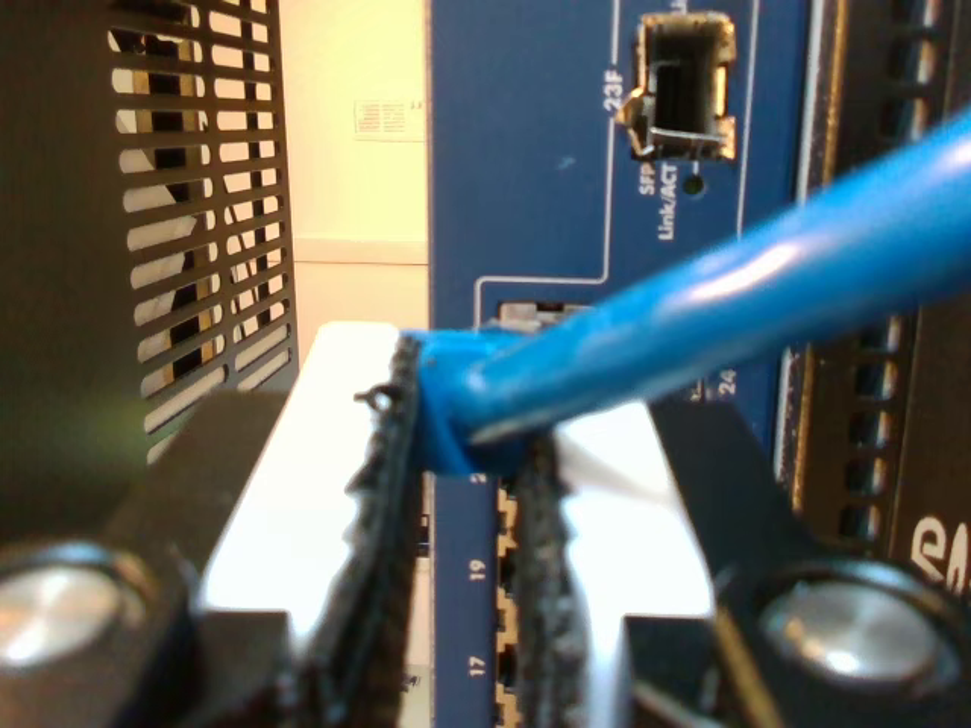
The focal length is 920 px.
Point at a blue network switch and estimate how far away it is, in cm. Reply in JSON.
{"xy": [548, 211], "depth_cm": 11.2}
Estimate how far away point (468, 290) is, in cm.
11.6
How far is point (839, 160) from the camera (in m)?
0.097
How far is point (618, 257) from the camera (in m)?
0.113
